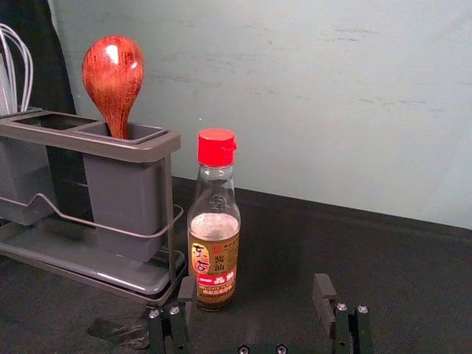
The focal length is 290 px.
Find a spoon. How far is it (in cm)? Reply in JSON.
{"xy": [112, 64], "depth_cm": 24.1}
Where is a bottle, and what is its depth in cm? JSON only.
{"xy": [214, 220], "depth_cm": 23.8}
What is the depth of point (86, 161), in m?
0.242
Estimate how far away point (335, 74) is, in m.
0.681
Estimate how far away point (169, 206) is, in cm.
26.2
